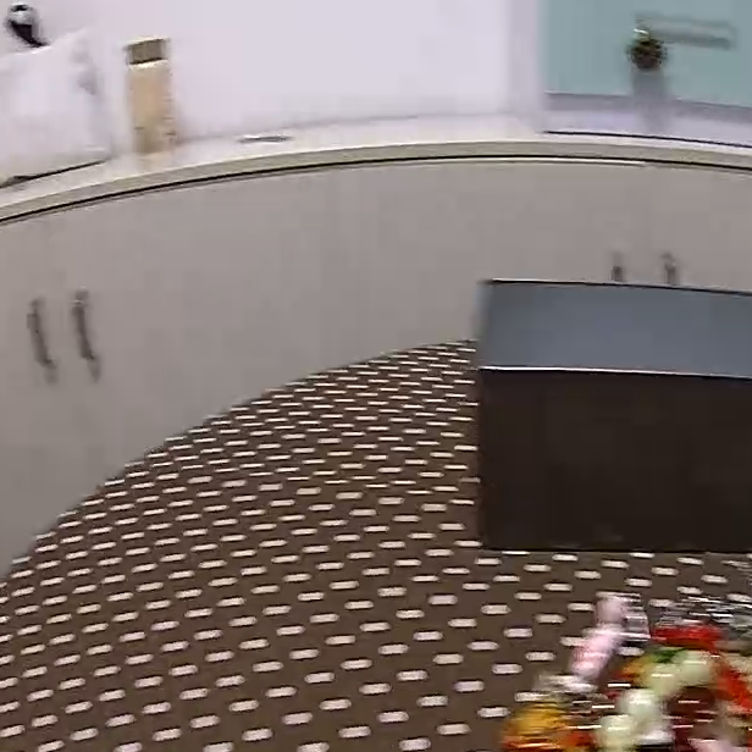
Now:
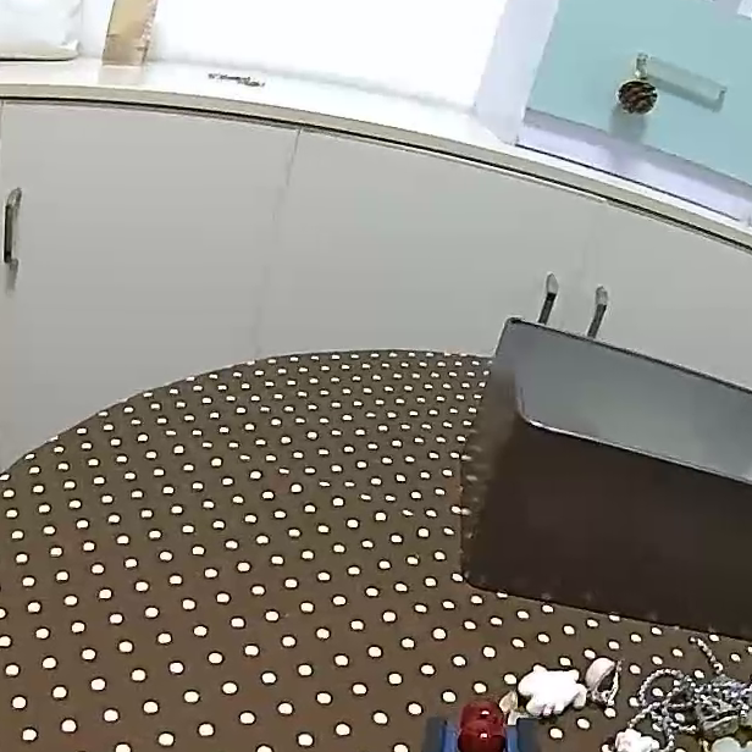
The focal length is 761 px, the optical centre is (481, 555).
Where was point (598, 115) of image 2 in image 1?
[618, 82]
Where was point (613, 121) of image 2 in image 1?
[634, 84]
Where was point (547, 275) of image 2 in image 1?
[611, 251]
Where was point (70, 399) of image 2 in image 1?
hidden
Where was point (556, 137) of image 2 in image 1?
[583, 114]
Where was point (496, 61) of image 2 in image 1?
[511, 58]
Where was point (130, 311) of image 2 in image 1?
[217, 377]
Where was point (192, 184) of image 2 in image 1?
[243, 245]
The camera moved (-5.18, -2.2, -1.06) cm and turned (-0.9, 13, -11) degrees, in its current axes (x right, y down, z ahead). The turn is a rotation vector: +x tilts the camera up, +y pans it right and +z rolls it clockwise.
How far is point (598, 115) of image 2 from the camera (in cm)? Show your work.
Same point in image 1: (618, 82)
Lens distortion: too large to triangulate
Estimated depth ~ 83.7 cm
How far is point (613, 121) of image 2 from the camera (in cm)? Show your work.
Same point in image 1: (634, 84)
Lens distortion: too large to triangulate
Estimated depth ~ 84.5 cm
